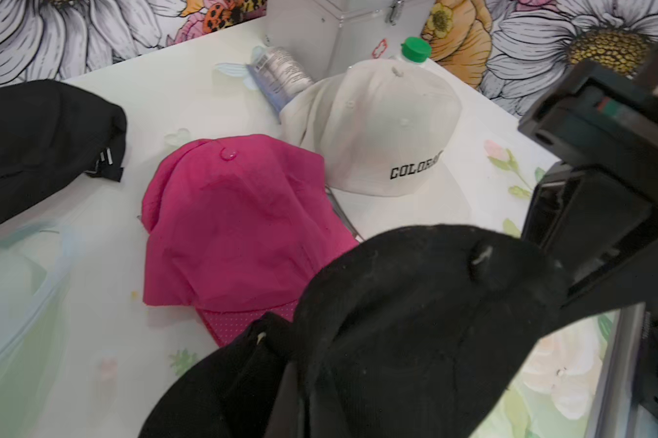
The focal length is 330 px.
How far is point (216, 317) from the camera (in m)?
0.29
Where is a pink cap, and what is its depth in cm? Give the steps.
Position in the image: (243, 227)
Endpoints: (145, 267), (326, 197)
Size in pixels = sqrt((326 - 145)^2 + (267 - 197)^2) = 194 px
Physical size ≈ 17.7 cm
Distance from the camera = focal length * physical size / size in pixels = 330 * 17.7 / 194 = 30.1 cm
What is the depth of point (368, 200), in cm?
39.2
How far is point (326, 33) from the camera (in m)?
0.47
